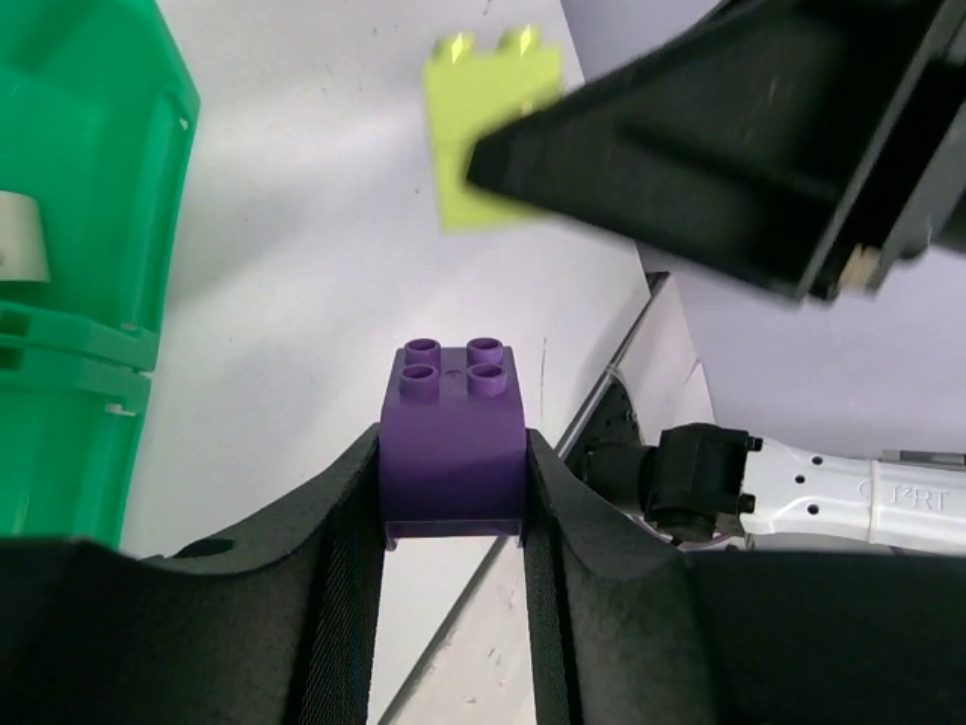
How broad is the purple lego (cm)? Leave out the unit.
3.1
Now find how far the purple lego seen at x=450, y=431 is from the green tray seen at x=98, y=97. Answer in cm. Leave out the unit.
22.3
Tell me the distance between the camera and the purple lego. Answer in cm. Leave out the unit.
12.8
